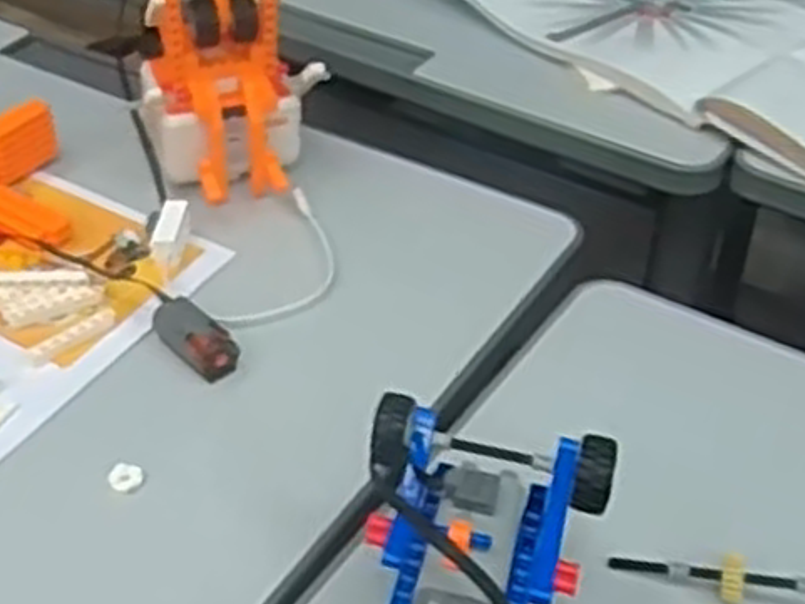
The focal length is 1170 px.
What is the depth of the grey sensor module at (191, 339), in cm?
60.9
